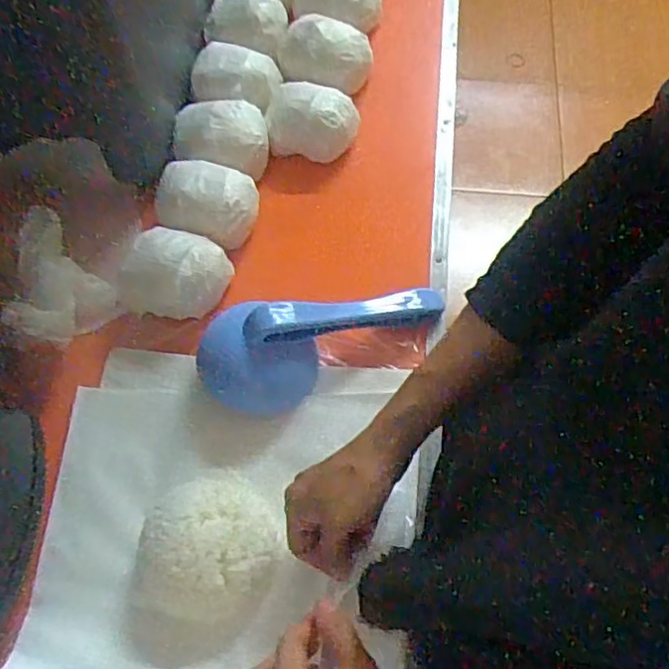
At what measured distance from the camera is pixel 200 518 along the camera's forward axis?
0.43 meters

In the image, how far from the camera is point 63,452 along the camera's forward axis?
50.1cm

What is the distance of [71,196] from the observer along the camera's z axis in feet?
1.80

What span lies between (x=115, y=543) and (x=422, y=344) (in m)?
0.29

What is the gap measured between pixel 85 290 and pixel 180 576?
26.0cm

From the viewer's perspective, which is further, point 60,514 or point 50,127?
point 50,127

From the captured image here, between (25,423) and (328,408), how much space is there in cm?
24.0

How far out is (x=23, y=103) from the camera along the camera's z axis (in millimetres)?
516

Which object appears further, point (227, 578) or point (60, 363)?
point (60, 363)

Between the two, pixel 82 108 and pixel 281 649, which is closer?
pixel 281 649

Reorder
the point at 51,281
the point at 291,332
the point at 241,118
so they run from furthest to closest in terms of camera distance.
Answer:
the point at 241,118 > the point at 51,281 > the point at 291,332

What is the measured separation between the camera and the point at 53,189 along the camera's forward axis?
539mm

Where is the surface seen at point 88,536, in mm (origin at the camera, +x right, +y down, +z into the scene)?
(-187, 154, 473)

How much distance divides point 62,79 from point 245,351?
0.960 feet

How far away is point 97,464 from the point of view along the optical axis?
496mm

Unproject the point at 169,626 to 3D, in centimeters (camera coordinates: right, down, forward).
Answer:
(-11.6, 20.5, 43.4)

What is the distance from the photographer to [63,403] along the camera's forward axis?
0.51 meters

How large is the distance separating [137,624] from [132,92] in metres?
0.45

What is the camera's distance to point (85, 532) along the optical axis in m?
0.47

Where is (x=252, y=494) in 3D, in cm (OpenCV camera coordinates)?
(-6.0, 11.7, 45.4)

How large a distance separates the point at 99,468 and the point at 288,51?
0.43 m

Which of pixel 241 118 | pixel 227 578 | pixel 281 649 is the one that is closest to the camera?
pixel 281 649

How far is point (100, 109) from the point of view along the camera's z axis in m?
0.56
